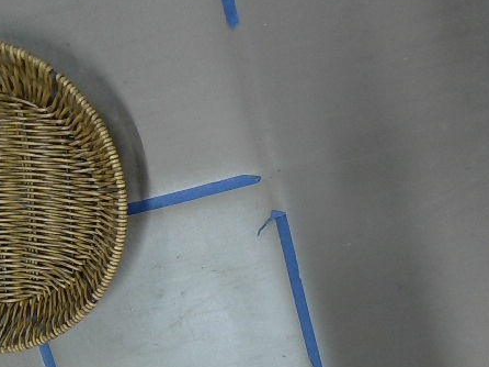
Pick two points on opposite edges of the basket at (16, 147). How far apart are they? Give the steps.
True span ~ 23.2 cm
Opposite edges: (24, 51), (24, 348)
Span in pixels = 348 - 51 = 297 px
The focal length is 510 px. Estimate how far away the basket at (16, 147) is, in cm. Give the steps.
Depth = focal length * true span / span in pixels = 510 * 23.2 / 297 = 39.8 cm
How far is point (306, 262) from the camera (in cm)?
43.9
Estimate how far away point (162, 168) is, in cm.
42.9
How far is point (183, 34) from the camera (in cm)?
40.7
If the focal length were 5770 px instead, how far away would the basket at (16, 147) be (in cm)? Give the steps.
Depth = focal length * true span / span in pixels = 5770 * 23.2 / 297 = 450.7 cm
